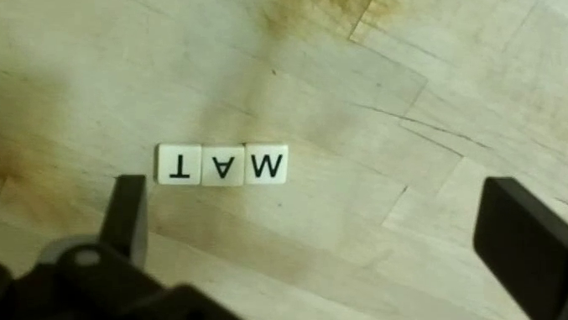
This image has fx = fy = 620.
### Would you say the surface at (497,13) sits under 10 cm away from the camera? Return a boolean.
false

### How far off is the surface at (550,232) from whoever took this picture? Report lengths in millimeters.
The depth is 137 mm.

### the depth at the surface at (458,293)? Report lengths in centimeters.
Maybe 32.5 cm.

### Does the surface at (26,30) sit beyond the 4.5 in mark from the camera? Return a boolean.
true

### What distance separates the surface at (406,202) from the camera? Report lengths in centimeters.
I'd say 29.7 cm.

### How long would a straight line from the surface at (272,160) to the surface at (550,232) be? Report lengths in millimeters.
Straight line: 151 mm.

